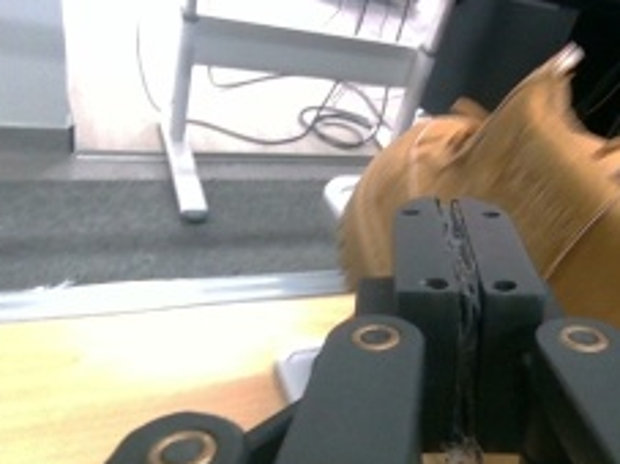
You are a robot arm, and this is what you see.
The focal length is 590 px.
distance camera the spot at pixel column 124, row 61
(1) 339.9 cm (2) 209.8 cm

(2) 209.8 cm

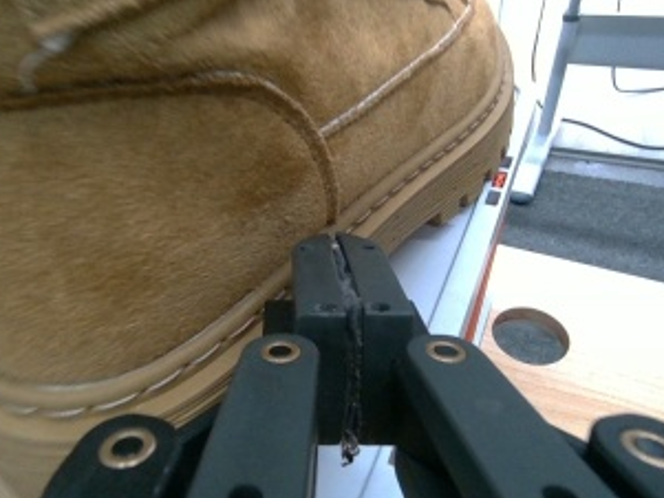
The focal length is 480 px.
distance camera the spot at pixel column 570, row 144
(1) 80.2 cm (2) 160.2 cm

(2) 160.2 cm

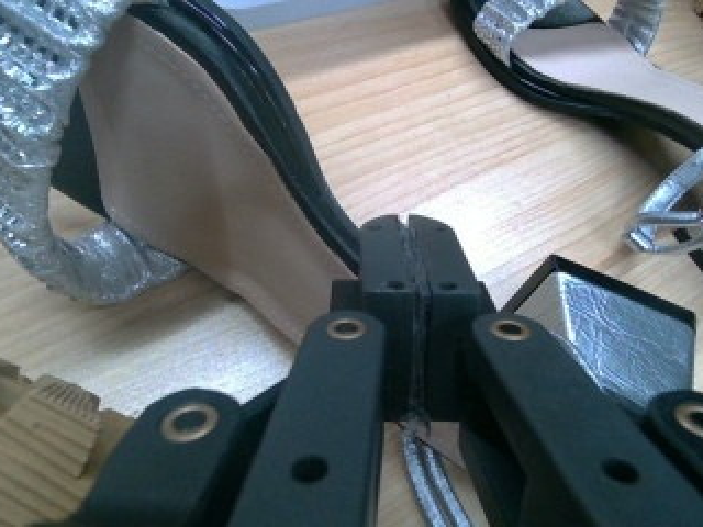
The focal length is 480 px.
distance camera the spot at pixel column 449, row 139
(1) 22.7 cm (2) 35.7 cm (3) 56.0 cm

(1) 22.7 cm

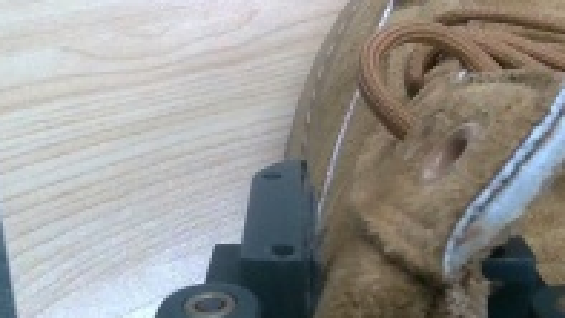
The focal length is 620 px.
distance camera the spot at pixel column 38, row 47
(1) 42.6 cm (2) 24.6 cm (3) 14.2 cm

(2) 24.6 cm

